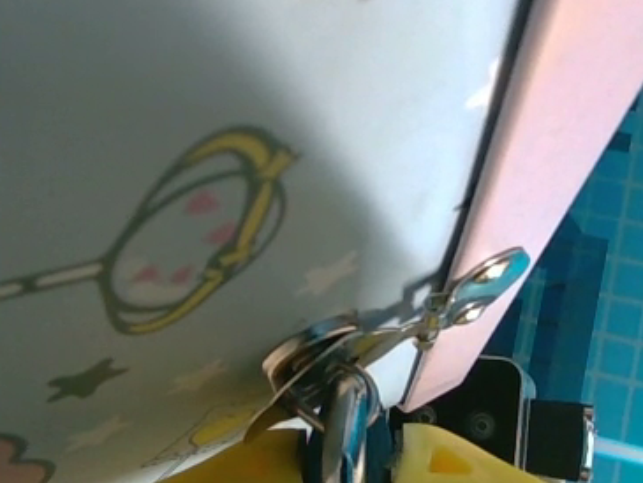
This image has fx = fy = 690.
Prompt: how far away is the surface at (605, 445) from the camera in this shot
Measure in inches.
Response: 25.3

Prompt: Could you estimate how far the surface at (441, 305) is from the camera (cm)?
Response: 8.5

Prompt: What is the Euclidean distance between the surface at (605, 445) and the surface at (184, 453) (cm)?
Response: 64.0

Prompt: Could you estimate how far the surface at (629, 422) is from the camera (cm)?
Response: 64.1

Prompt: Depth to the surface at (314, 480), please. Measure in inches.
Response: 2.9

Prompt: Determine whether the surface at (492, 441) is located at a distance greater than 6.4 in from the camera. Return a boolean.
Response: True

